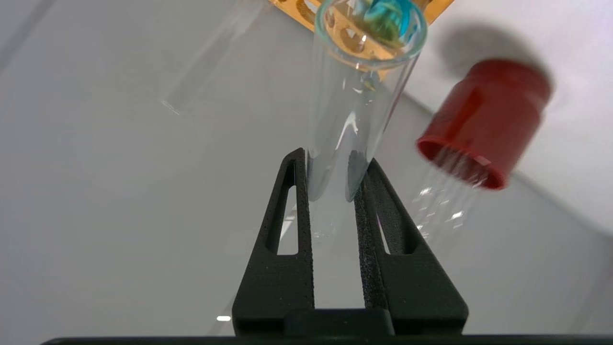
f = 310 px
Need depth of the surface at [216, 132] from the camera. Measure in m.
0.40 metres
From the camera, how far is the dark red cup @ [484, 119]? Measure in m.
0.24 metres
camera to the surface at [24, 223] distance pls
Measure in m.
0.38 metres
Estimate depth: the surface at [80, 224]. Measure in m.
0.39 metres
